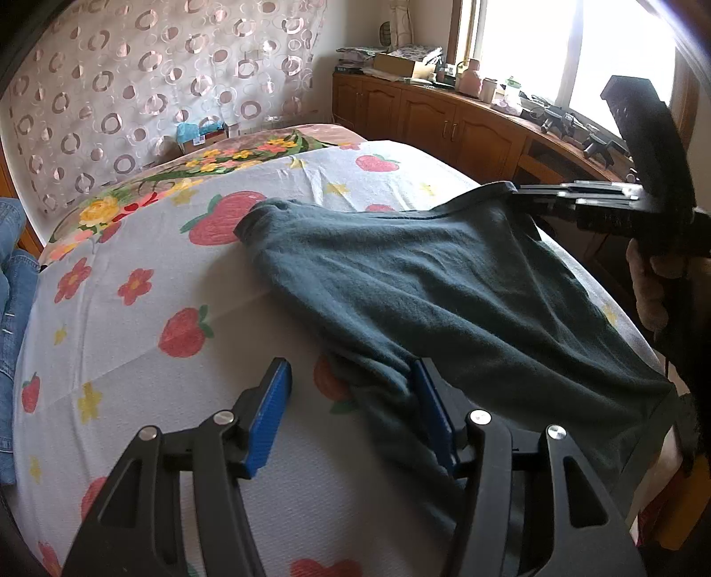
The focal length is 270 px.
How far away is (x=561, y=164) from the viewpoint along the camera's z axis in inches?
31.23

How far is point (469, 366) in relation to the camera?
0.385 feet

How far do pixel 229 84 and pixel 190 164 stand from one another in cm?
90.2

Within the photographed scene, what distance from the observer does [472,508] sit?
1.67 inches

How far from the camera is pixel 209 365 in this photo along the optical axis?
12.3cm

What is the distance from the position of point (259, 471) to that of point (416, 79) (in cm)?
171.1

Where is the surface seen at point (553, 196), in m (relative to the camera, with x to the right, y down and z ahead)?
(0.145, -0.072, 0.149)

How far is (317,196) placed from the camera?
22.7cm

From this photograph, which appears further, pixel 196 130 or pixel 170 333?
pixel 196 130

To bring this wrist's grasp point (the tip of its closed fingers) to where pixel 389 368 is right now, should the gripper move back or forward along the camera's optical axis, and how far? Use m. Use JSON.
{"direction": "back", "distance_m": 0.021}

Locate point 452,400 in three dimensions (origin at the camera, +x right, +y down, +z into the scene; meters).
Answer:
(0.033, 0.036, 0.083)

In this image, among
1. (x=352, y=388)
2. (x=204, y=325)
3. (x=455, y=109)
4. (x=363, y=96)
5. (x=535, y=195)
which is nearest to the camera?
(x=352, y=388)

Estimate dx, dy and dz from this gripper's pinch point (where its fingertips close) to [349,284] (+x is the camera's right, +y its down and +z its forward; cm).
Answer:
(-0.2, -4.0, 0.1)

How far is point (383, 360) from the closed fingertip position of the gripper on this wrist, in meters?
0.024

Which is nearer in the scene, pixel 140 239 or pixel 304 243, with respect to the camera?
pixel 304 243

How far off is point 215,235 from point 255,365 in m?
0.118

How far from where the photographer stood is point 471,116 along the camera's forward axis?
3.191 ft

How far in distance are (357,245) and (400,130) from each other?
1.575 meters

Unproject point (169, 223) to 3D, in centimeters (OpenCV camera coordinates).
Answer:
(-16.5, -6.4, 19.8)

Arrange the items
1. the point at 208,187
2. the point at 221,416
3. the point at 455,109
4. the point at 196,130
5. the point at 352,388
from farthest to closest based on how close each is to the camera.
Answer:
the point at 196,130 > the point at 455,109 > the point at 208,187 > the point at 352,388 > the point at 221,416

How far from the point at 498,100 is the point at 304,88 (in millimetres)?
1303

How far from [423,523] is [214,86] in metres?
2.024

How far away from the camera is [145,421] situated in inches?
3.85

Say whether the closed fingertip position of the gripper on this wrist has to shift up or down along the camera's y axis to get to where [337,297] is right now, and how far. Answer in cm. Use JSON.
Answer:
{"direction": "up", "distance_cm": 3.4}

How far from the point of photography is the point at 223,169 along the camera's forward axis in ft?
2.783

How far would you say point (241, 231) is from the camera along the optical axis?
0.531 feet

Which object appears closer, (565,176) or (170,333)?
(170,333)
